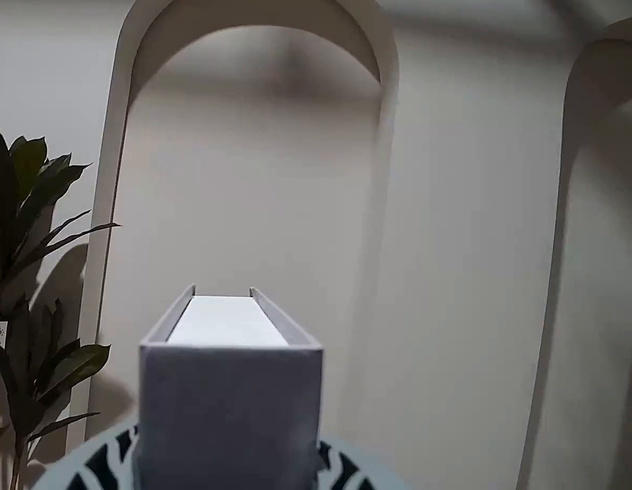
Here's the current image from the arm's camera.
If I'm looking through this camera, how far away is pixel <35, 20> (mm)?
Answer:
1348 millimeters.
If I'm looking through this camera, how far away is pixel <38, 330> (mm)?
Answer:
1269 millimeters.
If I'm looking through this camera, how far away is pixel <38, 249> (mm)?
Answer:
1172 millimeters.
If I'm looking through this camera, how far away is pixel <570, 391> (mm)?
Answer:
1695 millimeters.
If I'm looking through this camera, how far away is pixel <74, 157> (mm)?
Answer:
1341 millimeters.
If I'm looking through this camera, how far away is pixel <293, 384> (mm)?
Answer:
104 millimeters.
